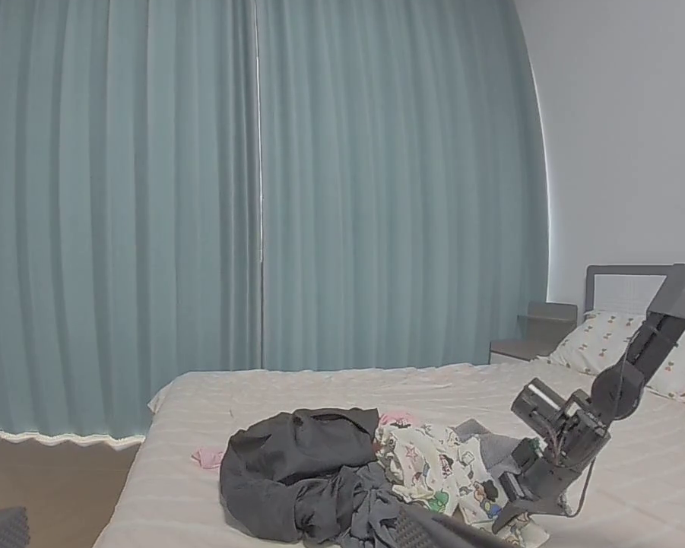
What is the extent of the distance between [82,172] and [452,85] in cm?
193.4

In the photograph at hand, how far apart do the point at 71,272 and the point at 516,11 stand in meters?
3.001

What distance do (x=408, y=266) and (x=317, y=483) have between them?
1565mm

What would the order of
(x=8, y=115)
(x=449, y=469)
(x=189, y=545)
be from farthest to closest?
(x=8, y=115)
(x=449, y=469)
(x=189, y=545)

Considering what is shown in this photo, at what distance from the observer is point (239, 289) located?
1.690 metres

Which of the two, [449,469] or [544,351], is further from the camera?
[544,351]

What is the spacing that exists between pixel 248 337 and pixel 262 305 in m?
0.156

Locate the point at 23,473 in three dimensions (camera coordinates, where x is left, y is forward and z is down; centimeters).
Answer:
(122.7, 108.7, 80.6)

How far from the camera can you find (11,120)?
133.4 centimetres

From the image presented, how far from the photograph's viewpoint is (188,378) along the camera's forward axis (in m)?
1.315

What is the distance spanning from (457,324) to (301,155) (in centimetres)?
115.5

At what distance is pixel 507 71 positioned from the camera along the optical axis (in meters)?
2.250

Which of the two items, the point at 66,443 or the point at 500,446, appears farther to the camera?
the point at 66,443

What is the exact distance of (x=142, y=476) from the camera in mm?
597

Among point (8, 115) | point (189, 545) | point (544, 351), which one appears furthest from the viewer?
point (544, 351)

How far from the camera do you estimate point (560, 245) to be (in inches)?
86.74

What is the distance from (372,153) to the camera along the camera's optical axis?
1.942m

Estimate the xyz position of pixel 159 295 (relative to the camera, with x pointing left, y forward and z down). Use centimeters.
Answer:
(79.3, 159.5, 8.4)

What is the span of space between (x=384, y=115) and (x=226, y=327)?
129.0cm

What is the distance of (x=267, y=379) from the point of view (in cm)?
135.7

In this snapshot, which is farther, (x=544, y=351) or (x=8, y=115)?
(x=544, y=351)

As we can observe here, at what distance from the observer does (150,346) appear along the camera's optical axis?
1583 mm

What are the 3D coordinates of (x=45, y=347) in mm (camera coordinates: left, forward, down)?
(1324, 1413, 321)
